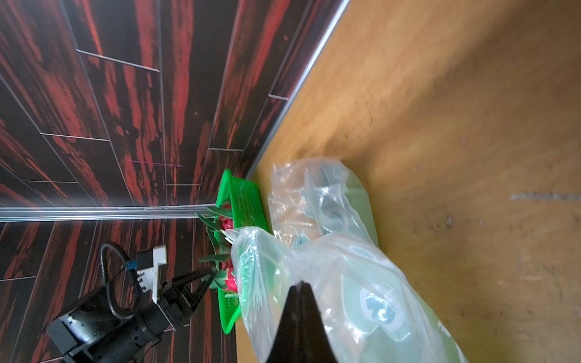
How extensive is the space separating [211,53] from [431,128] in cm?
38.5

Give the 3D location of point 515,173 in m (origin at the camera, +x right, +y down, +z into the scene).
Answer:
(0.167, -0.004, 0.153)

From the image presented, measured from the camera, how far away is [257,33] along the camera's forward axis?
0.371 metres

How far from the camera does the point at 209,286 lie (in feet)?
1.377

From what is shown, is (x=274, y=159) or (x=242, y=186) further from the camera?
(x=242, y=186)

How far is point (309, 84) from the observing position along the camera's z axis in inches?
16.26

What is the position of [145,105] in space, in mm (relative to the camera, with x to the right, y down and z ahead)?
(-323, -150, 440)

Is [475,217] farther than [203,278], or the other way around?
[203,278]

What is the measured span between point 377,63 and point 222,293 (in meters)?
0.645

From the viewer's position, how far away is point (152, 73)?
0.386m

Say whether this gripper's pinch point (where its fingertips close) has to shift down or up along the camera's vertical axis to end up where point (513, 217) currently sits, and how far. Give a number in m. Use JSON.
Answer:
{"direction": "up", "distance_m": 0.024}

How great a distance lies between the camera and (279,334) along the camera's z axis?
6.6cm

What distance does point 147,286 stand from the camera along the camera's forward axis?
1.198ft

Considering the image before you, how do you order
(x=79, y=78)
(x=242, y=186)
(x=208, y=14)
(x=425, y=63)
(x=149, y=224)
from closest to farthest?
(x=425, y=63), (x=208, y=14), (x=79, y=78), (x=242, y=186), (x=149, y=224)

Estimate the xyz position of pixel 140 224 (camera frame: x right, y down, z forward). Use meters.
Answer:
(-0.647, 0.175, 0.854)

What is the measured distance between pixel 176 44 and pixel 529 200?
489 millimetres

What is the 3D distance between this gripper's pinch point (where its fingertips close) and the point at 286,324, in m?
0.025

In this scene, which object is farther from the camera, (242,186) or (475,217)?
(242,186)

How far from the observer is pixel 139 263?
0.369 metres

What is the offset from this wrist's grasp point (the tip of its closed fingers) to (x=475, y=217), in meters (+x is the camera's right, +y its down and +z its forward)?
(0.153, -0.021, 0.077)

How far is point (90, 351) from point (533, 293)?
54.8cm

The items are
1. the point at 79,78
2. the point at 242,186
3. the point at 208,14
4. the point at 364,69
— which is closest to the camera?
the point at 364,69

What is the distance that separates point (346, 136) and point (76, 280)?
0.993m

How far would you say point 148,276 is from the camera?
36.8 centimetres

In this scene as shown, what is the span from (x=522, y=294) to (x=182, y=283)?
458 millimetres

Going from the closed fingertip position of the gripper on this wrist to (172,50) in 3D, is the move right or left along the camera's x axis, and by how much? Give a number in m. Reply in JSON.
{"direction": "left", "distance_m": 0.217}

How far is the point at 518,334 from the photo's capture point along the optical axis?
0.483ft
